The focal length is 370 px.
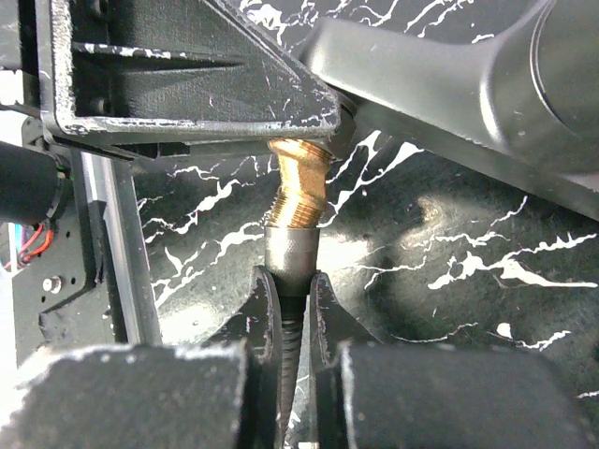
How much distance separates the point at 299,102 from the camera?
0.115 meters

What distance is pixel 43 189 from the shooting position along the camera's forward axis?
0.290m

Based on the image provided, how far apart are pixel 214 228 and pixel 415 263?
5.07 inches

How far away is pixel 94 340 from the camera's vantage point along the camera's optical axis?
274 millimetres

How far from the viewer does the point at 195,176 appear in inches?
10.05

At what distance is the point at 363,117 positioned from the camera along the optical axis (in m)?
0.138

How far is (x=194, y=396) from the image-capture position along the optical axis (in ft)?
0.120

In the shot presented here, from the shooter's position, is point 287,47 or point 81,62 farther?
point 287,47

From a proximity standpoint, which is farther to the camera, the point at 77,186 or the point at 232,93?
the point at 77,186

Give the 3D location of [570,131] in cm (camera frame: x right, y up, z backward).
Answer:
(7.1, 2.6, -9.6)

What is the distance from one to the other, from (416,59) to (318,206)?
2.31 inches

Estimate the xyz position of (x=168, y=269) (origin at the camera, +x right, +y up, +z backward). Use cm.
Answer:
(-9.3, -2.9, -25.2)

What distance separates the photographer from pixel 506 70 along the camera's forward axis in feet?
0.345

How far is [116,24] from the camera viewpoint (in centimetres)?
11.6

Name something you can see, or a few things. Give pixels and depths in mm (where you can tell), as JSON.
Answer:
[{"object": "brass thread", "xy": [298, 192]}, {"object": "braided hose", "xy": [292, 257], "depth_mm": 133}]

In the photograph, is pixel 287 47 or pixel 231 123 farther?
pixel 287 47

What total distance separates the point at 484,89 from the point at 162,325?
0.230 meters

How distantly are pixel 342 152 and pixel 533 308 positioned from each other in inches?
4.17
